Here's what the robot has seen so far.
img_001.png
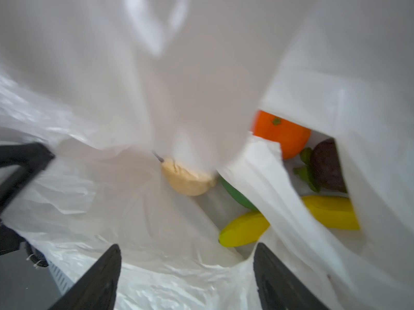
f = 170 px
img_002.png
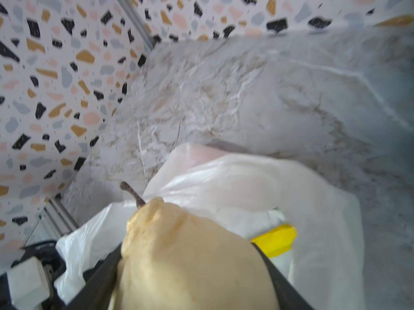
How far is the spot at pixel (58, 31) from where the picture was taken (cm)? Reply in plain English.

Looking through the camera, the spot at pixel (58, 31) is about 50.0cm away.

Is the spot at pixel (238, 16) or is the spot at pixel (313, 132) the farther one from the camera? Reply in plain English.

Comparing the spot at pixel (238, 16) with the spot at pixel (313, 132), the object at greater depth is the spot at pixel (238, 16).

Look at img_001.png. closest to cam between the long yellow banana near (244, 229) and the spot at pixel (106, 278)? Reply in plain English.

When the long yellow banana near (244, 229) and the spot at pixel (106, 278) are compared by distance to the camera, the closer is the spot at pixel (106, 278).

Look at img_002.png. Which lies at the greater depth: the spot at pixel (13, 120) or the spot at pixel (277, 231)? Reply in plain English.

Of the spot at pixel (13, 120) and the spot at pixel (277, 231), the more distant from the viewpoint is the spot at pixel (13, 120).

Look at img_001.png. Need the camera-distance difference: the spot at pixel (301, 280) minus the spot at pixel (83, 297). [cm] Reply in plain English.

The range offset of the spot at pixel (301, 280) beyond the spot at pixel (83, 297) is 11.6cm.

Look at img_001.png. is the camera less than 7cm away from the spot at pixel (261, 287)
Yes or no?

No

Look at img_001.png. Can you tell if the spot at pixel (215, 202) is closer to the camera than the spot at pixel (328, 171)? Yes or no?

No

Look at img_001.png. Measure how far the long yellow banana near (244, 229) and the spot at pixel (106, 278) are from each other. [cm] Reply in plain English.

The segment joining the long yellow banana near (244, 229) and the spot at pixel (106, 278) has a length of 17.0cm.

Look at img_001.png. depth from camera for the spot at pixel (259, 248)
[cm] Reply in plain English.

The distance between the camera and the spot at pixel (259, 248) comes out to 9.2cm.

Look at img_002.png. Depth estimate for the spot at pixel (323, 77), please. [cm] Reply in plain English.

The depth of the spot at pixel (323, 77) is 40.9cm.

